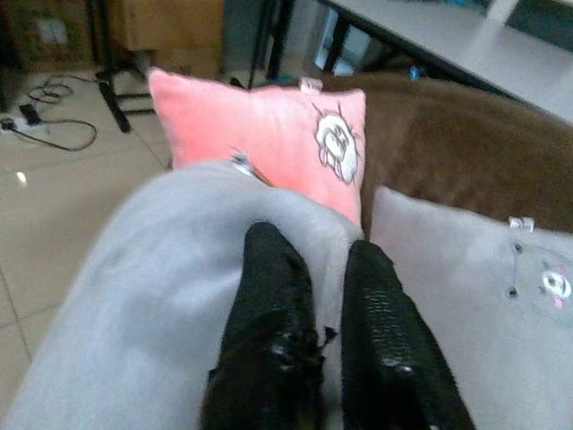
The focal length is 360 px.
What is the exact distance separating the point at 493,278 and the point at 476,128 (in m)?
0.222

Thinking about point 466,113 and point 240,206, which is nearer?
point 240,206

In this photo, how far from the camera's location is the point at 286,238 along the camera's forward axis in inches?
3.35

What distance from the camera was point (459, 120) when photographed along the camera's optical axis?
0.486m

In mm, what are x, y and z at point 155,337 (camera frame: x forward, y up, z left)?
(92, -32, 33)

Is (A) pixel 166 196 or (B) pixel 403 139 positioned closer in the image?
(A) pixel 166 196

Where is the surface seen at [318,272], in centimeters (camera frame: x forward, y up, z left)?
(7.5, -1.3, -0.7)

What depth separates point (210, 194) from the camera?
121 mm

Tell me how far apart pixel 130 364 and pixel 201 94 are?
0.301 m

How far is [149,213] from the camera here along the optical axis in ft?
0.417

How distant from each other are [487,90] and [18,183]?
1.257 metres

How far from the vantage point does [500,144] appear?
1.513ft

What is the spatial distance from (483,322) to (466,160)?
0.741 ft

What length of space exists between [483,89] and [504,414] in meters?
0.467

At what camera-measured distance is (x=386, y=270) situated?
0.071 meters

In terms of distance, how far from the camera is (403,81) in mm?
532

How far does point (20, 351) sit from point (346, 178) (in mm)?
814

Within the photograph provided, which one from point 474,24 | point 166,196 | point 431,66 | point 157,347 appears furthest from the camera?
point 474,24

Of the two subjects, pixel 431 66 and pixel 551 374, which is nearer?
pixel 551 374

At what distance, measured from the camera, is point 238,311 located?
6.4cm

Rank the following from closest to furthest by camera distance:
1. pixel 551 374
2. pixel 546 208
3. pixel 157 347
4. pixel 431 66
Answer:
pixel 157 347 < pixel 551 374 < pixel 546 208 < pixel 431 66

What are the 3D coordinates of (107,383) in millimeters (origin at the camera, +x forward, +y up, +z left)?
(87, -42, 43)

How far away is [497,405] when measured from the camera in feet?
1.008
